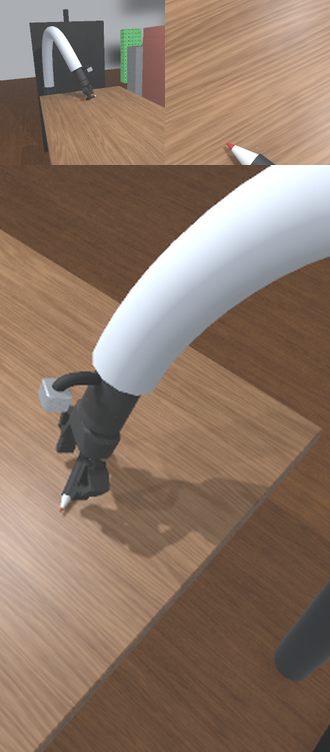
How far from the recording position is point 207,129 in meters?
0.177

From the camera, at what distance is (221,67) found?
0.641 feet

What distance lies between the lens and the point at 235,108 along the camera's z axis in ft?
0.591

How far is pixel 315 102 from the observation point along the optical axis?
173mm

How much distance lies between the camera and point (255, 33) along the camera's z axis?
20.4 cm

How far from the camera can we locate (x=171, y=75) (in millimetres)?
199

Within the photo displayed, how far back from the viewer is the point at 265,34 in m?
0.203

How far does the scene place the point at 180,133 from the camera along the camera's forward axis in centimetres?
17.8

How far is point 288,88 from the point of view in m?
0.180
